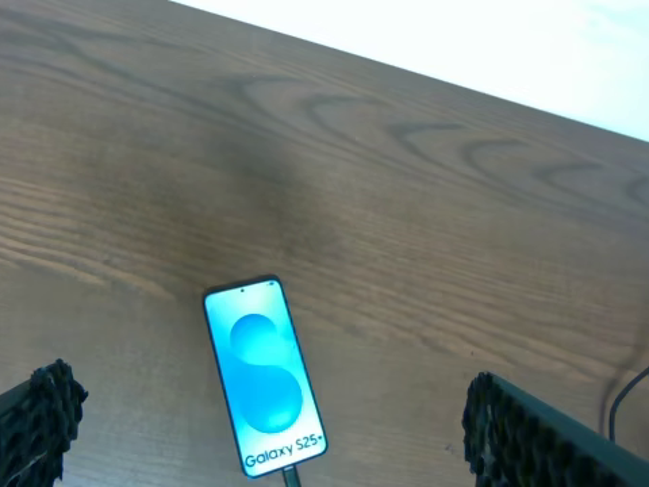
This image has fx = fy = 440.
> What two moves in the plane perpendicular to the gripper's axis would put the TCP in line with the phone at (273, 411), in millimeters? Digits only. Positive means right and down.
1, 219
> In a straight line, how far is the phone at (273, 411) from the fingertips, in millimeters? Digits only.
297
